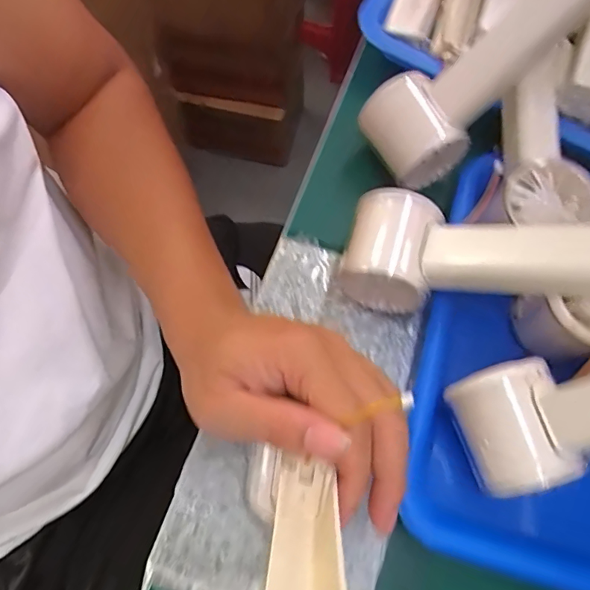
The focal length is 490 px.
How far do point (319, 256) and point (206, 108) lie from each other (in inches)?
32.20

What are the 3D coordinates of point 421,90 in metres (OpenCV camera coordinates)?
(0.083, -0.134, 0.318)

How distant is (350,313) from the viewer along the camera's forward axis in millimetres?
321

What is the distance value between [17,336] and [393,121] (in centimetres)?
27.2

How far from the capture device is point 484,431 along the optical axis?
25.8cm

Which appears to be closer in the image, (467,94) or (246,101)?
(467,94)

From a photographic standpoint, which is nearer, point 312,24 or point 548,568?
point 548,568

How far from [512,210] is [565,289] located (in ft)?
0.19

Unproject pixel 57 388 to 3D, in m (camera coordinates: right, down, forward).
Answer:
(-0.143, 0.057, 0.293)

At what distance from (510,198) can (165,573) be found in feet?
0.96

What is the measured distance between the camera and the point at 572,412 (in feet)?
0.77

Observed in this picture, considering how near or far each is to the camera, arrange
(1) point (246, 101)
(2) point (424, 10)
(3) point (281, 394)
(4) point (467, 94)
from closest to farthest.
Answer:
(3) point (281, 394)
(4) point (467, 94)
(2) point (424, 10)
(1) point (246, 101)

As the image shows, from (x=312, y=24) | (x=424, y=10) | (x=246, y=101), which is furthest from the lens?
(x=312, y=24)

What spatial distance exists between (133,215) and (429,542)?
264 mm

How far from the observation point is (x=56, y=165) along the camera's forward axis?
0.34 meters

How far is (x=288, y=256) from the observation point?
341mm

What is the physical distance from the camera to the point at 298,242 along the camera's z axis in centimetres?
34.3

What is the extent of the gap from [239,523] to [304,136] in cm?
122.8

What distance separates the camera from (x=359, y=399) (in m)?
0.22

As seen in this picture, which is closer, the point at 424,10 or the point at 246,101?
the point at 424,10

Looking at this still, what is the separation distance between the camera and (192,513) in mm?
279

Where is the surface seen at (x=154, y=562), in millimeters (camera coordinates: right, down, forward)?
(-78, 149, 271)

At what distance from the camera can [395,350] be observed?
31.2cm
